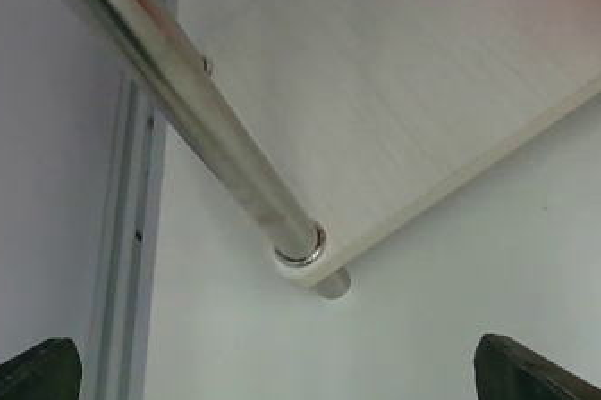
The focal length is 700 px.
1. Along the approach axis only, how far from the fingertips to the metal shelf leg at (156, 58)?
The metal shelf leg at (156, 58): 12.9 centimeters.
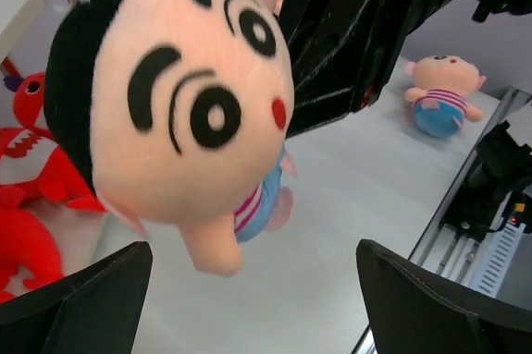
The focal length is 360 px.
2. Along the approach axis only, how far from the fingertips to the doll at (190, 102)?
The doll at (190, 102): 2.8 centimeters.
